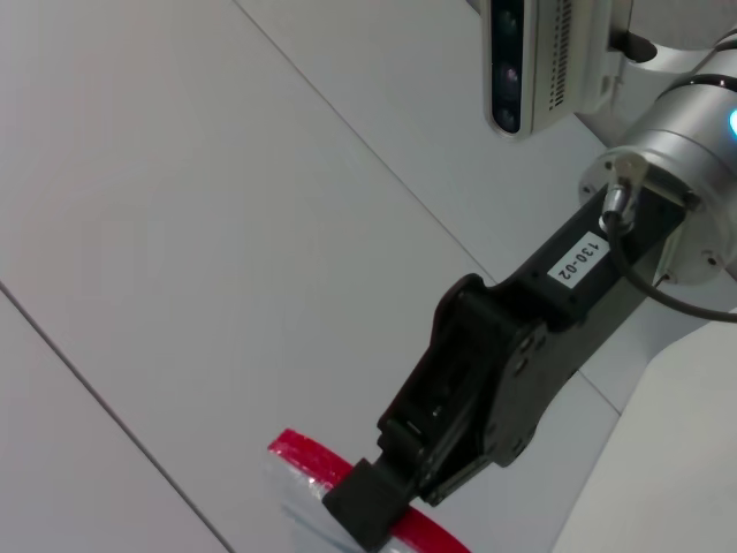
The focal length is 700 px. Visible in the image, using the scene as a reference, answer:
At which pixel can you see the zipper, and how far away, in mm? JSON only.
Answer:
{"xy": [405, 533], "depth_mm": 199}

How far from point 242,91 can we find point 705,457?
49.0 centimetres

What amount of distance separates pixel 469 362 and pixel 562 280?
0.135ft

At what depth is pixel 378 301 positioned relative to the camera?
607mm

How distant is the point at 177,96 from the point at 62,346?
0.839 feet

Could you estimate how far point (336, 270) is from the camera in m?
0.60

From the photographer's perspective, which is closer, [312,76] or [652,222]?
[652,222]

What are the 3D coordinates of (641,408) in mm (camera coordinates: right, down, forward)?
(261, 120, 656)

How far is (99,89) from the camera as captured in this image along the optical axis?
57.3cm

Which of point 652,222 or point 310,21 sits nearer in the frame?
point 652,222

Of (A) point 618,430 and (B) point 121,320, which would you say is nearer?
(B) point 121,320

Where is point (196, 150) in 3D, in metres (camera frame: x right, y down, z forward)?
(-0.138, -0.109, 0.590)

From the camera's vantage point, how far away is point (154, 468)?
0.45 metres

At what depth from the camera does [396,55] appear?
80.1 centimetres

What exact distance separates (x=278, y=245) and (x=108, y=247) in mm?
135

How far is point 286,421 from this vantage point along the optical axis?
1.666ft

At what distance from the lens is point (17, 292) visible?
460 millimetres

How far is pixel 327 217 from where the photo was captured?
0.63 meters
